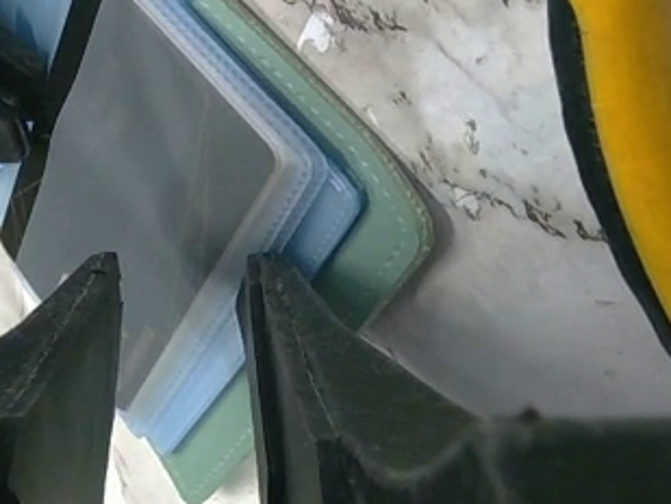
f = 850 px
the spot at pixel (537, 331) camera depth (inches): 5
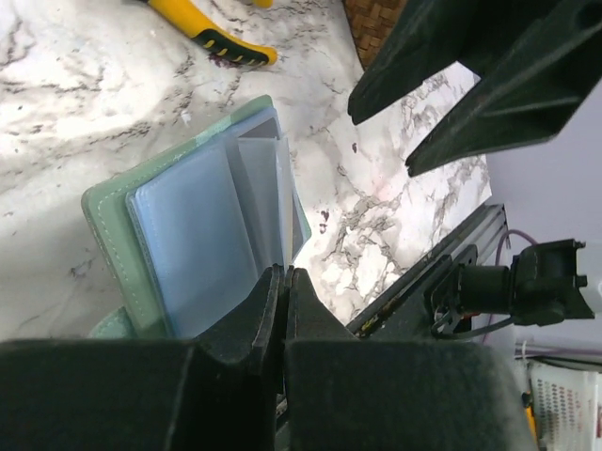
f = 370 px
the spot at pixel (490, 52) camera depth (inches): 8
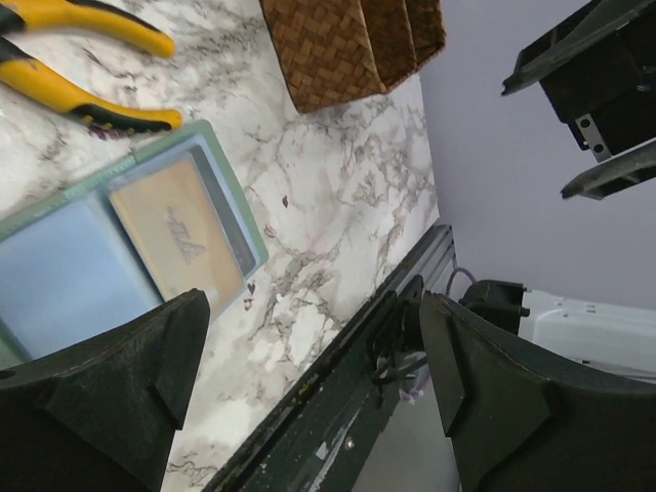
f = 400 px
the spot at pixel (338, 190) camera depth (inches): 16
